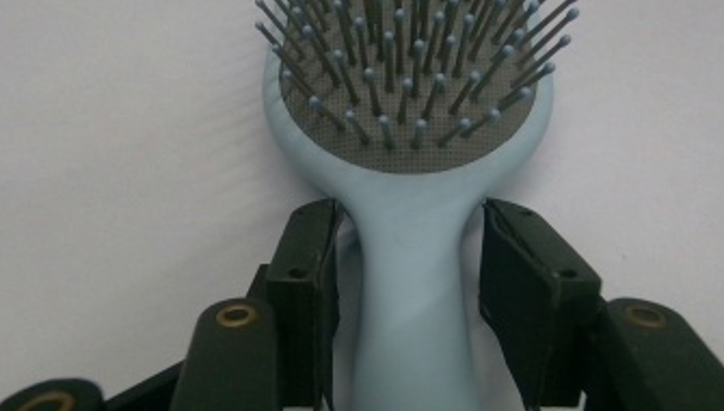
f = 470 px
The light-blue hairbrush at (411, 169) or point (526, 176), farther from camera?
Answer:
point (526, 176)
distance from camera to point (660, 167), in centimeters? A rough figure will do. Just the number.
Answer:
12
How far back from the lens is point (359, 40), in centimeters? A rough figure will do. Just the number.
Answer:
9
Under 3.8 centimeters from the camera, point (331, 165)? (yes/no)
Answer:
No.
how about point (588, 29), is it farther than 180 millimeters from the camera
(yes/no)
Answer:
No.
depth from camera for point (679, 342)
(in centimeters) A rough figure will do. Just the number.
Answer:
6
